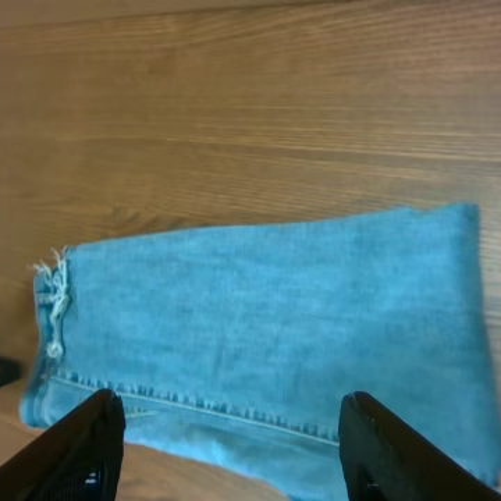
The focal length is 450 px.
Centering the tool tip on the blue garment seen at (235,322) calls for a sideways translation of 0.4 cm to the right.
The fingertips would draw even with the blue garment after a forward move of 30.2 cm.
